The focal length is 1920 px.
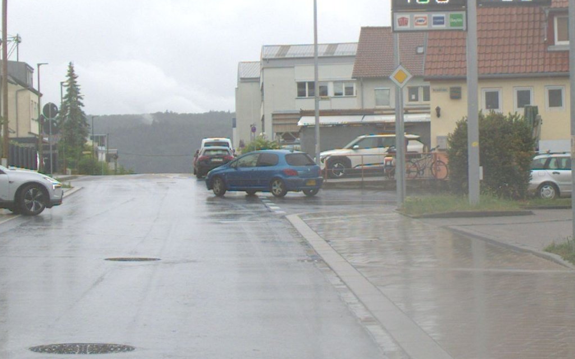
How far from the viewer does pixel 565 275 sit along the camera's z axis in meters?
21.8

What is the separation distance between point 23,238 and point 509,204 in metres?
12.1

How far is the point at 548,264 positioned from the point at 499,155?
76.0 ft

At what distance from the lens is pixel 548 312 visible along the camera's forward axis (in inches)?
693

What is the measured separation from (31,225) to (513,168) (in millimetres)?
11784

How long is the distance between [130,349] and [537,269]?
31.5ft

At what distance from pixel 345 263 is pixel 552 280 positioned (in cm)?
491

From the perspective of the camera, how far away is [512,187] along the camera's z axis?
47.2 meters

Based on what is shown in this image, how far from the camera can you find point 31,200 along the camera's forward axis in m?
45.7

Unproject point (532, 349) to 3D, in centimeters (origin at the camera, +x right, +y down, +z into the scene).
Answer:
(186, 128, 1460)

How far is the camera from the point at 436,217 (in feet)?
125

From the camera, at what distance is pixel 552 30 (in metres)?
65.9

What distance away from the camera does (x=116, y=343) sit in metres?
15.2

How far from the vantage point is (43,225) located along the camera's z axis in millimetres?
45584

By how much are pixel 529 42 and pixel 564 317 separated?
49.8 metres

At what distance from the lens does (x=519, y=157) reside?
47.0 meters

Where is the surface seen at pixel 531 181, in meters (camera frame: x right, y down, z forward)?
(6.00, 0.04, 47.39)

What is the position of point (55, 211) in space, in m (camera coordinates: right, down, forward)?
(-5.53, 0.77, 45.69)
